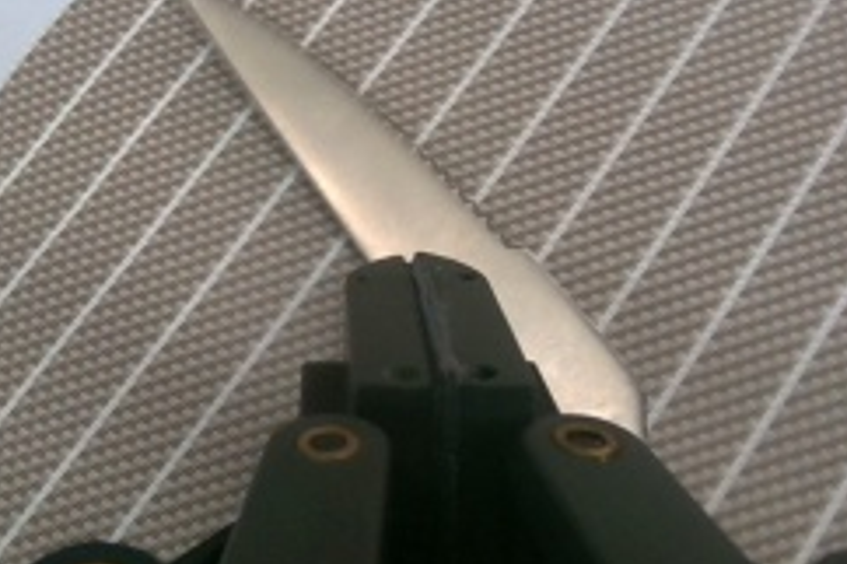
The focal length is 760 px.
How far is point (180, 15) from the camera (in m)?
0.128
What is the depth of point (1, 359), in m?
0.117
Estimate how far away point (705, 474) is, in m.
0.104
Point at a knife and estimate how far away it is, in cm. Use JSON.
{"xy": [404, 215], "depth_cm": 10.1}
